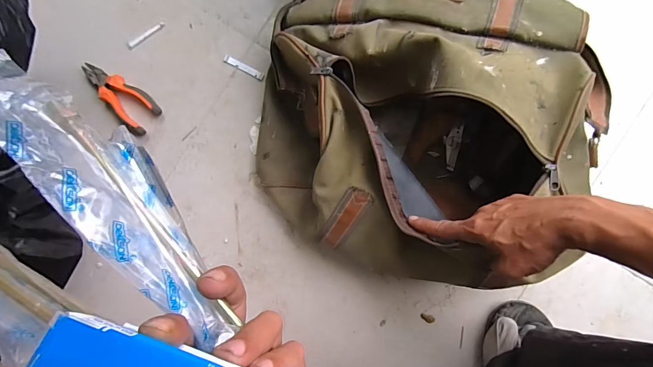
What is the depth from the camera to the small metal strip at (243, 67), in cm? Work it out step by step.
Edge pixels: (223, 57), (263, 78)
Real size across the line of sight ~ 7.8 cm
Apparent size = sqrt((263 - 223)**2 + (78 - 57)**2) = 45 px
Focal length ~ 350 px
Depth = focal length * real size / apparent size = 350 * 7.8 / 45 = 60.7 cm
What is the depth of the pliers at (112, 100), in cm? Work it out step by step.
Edge pixels: (81, 66), (146, 131)
Real size across the line of sight ~ 15.8 cm
Apparent size = sqrt((146 - 81)**2 + (131 - 66)**2) = 92 px
Depth = focal length * real size / apparent size = 350 * 15.8 / 92 = 60.1 cm
